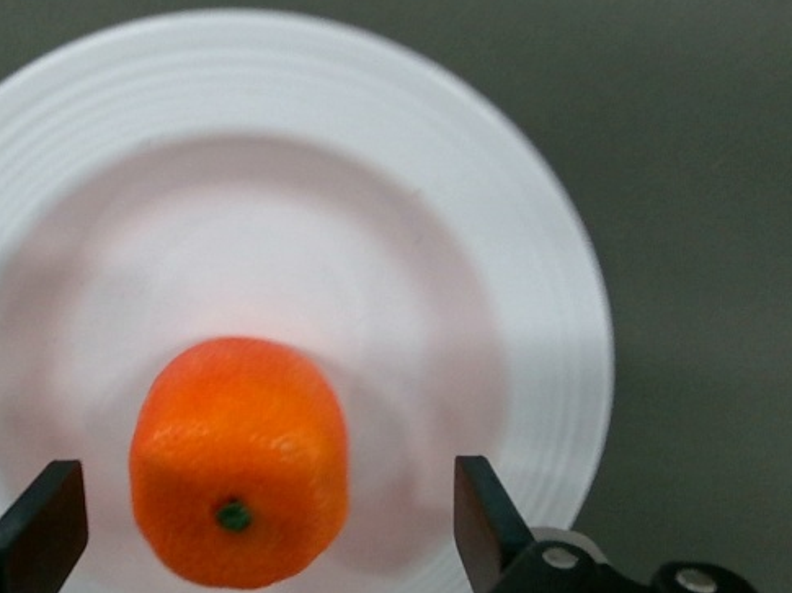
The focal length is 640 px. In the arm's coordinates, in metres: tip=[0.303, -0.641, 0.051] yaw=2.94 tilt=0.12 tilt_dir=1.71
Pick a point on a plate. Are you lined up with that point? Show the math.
Plate: pixel (234, 90)
Where the gripper would land: (272, 499)
Error right in the picture ≈ -0.007 m
Error up in the picture ≈ 0.105 m
Picture right, in the arm's axes = (cos(yaw), sin(yaw)) = (cos(2.94), sin(2.94)) = (-0.980, 0.200)
Picture up, in the arm's axes = (-sin(yaw), cos(yaw)) = (-0.200, -0.980)
Move = error right × picture right + error up × picture up = -0.007 × (-0.980, 0.200) + 0.105 × (-0.200, -0.980) = (-0.014, -0.104) m
New position = tip + move = (0.303, -0.641) + (-0.014, -0.104) = (0.289, -0.745) m
Distance to move = √((-0.014)² + (-0.104)²) = 0.105 m
Lined up (within 0.02 m)? 0.105 ≥ 0.02, so no
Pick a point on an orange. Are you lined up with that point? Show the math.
Orange: pixel (240, 461)
Where the gripper would land: (272, 499)
Error right in the picture ≈ -0.007 m
Error up in the picture ≈ 0.014 m
Picture right, in the arm's axes = (cos(yaw), sin(yaw)) = (cos(2.94), sin(2.94)) = (-0.980, 0.200)
Picture up, in the arm's axes = (-sin(yaw), cos(yaw)) = (-0.200, -0.980)
Move = error right × picture right + error up × picture up = -0.007 × (-0.980, 0.200) + 0.014 × (-0.200, -0.980) = (0.004, -0.015) m
New position = tip + move = (0.303, -0.641) + (0.004, -0.015) = (0.307, -0.656) m
Distance to move = √(0.004² + (-0.015)²) = 0.016 m
Lined up (within 0.02 m)? 0.016 < 0.02, so yes
